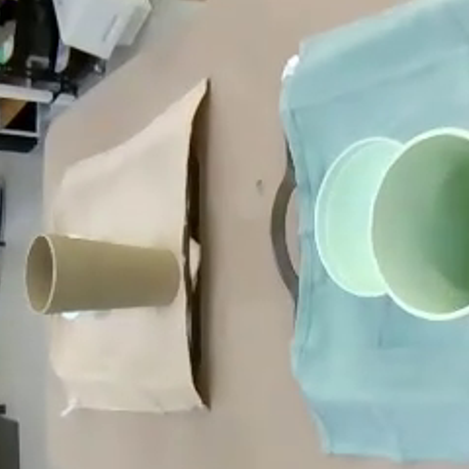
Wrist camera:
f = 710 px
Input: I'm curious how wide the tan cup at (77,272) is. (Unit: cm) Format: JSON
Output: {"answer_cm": 7.0}
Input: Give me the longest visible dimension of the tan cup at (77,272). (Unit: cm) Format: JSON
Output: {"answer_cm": 17.0}
